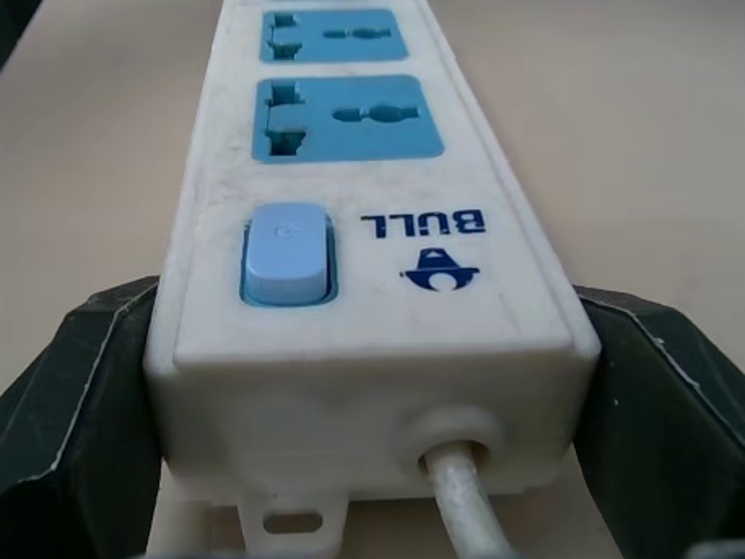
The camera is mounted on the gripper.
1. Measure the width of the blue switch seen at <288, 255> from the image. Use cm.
1.1 cm
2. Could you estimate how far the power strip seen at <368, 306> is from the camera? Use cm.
7.9 cm
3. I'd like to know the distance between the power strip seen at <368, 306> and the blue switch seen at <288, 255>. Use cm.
1.2 cm
